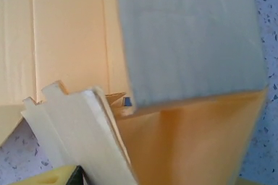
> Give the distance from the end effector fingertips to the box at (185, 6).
63 mm
